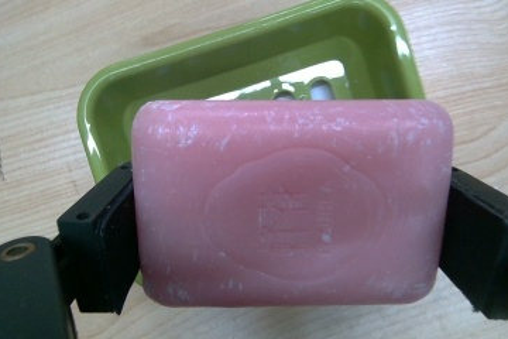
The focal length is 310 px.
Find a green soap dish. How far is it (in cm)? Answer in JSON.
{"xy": [165, 85], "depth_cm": 13.1}
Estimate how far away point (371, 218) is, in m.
0.071
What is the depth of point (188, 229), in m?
0.072
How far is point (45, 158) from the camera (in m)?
0.156
